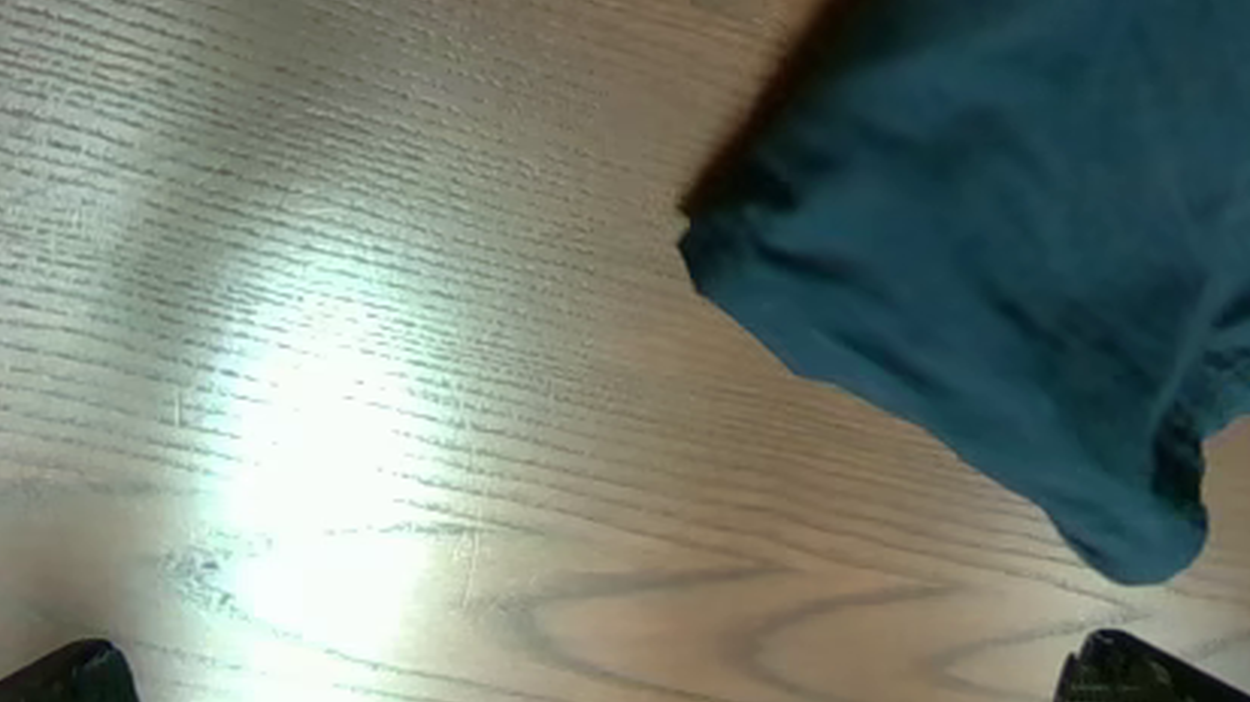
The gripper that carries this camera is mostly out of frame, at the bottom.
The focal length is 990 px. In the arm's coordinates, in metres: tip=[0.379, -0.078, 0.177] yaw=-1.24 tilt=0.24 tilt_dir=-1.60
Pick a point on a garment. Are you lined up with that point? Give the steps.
Garment: at (1142, 192)
Where the gripper would land: (434, 101)
Offset right in the picture ≈ 0.200 m
Offset up in the picture ≈ -0.030 m
Picture right, in the arm's axes = (cos(yaw), sin(yaw)) = (cos(-1.24), sin(-1.24)) = (0.325, -0.946)
Picture up, in the arm's axes = (-sin(yaw), cos(yaw)) = (0.946, 0.325)
Move = offset right · picture right + offset up · picture up = 0.200 · (0.325, -0.946) + (-0.030) · (0.946, 0.325) = (0.037, -0.199) m
Goal = tip + move = (0.379, -0.078) + (0.037, -0.199) = (0.416, -0.277) m
Length of the move = √(0.037² + (-0.199)²) = 0.202 m
Lined up (within 0.02 m)? 0.202 ≥ 0.02, so no
